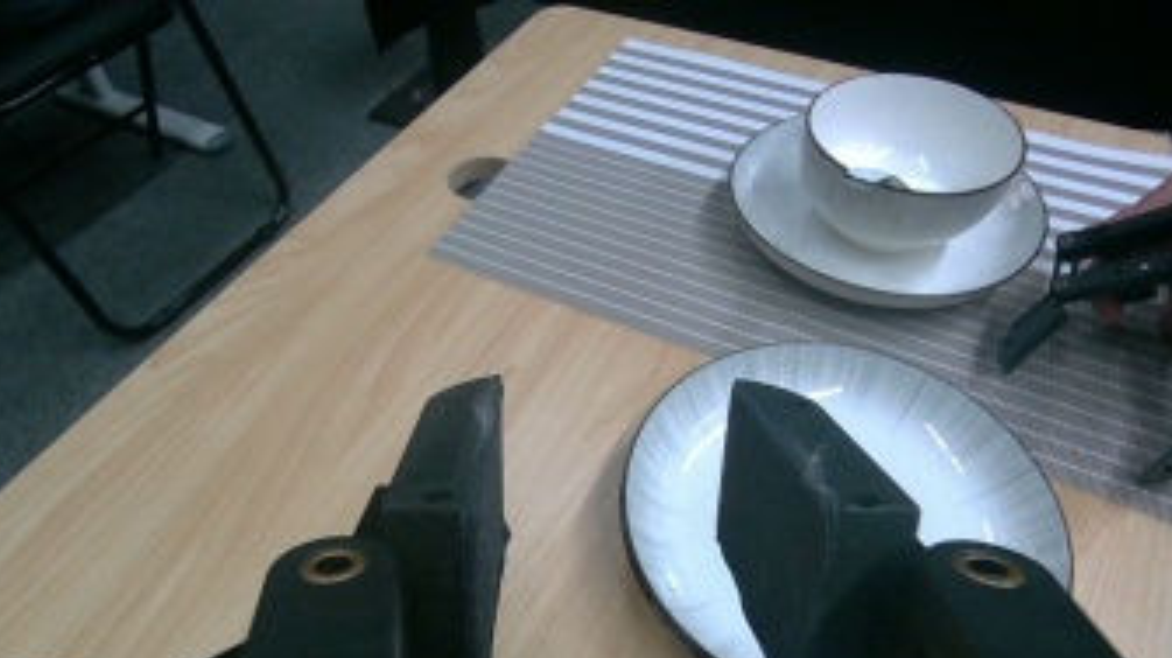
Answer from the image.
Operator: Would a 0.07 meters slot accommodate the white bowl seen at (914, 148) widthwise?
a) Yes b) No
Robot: b
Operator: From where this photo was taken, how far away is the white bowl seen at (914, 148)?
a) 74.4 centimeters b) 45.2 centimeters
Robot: b
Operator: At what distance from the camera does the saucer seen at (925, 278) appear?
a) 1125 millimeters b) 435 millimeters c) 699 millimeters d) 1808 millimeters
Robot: b
